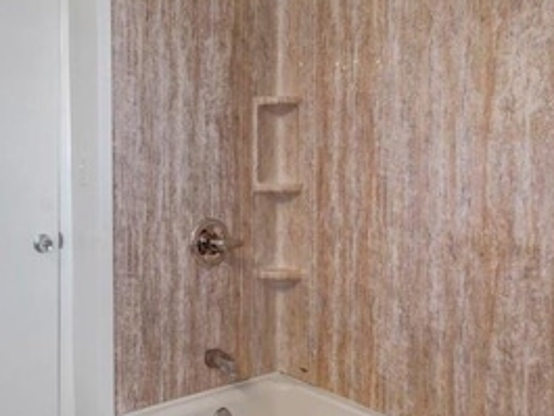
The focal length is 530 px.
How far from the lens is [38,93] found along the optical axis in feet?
5.96

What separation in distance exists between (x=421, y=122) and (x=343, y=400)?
3.35 feet

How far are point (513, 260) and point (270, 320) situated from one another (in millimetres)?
972

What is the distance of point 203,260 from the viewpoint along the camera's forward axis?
1.98 m

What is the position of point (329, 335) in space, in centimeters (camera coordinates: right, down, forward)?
(17, 47, 205)

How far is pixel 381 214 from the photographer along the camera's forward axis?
6.17 feet

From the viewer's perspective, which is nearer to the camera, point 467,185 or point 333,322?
point 467,185

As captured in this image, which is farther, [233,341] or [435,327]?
[233,341]

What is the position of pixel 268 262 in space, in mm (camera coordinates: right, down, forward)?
(-54, 219, 2198)

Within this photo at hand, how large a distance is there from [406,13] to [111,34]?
964 mm

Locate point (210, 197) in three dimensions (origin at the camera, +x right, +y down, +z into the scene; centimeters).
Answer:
(-27, -4, 198)

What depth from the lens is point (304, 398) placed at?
209 cm

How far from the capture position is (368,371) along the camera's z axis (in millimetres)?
1933

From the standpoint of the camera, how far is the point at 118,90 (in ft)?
5.68

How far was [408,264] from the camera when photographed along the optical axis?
181 cm

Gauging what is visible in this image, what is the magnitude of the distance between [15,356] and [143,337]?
475 mm

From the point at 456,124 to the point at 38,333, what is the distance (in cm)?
158

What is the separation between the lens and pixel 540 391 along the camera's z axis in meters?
1.54

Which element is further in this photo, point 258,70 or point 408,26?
point 258,70

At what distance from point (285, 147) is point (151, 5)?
757mm

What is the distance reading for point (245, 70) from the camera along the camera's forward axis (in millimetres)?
2069
